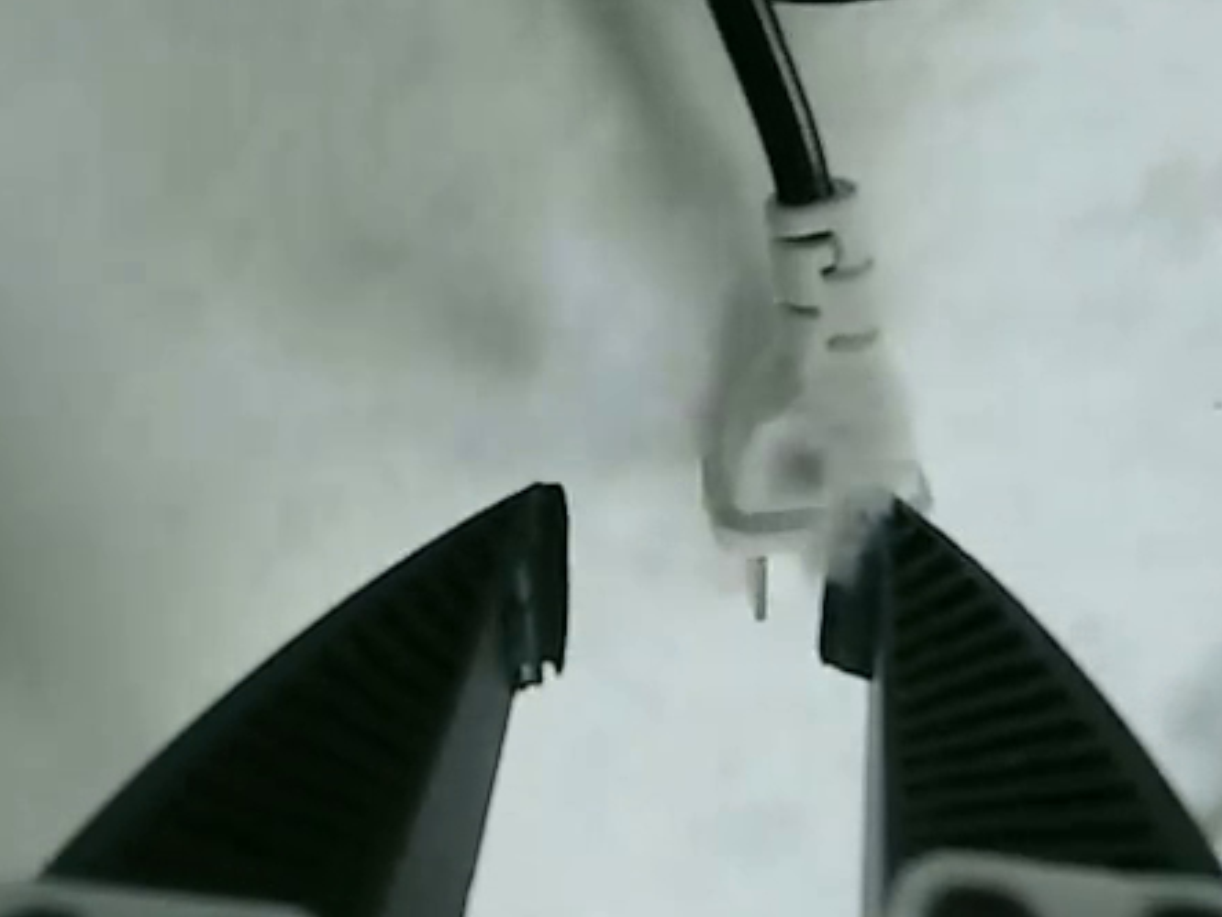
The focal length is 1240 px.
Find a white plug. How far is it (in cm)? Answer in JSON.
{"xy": [810, 447], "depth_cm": 13.0}
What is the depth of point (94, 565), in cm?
14.0
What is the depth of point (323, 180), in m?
0.13
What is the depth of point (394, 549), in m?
0.14
